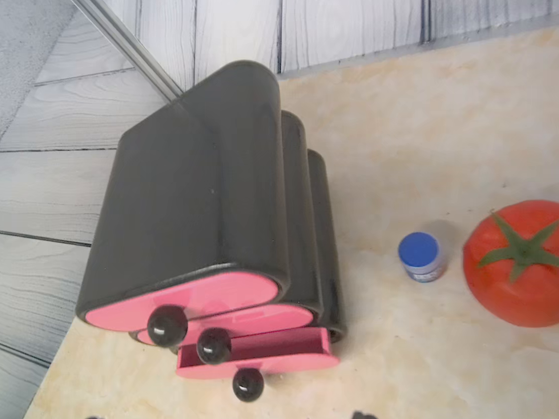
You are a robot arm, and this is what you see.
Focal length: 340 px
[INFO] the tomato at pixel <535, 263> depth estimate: 9 in
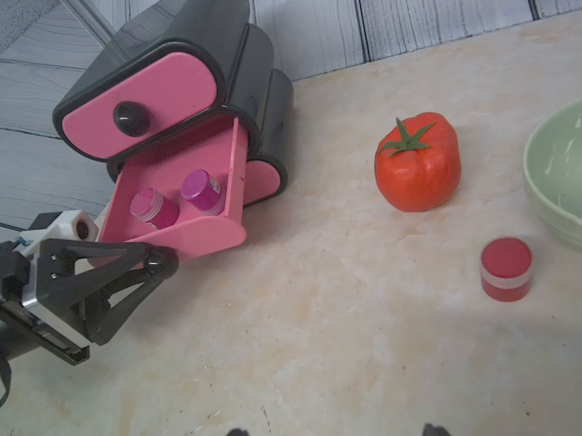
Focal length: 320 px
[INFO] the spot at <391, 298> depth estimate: 10 in
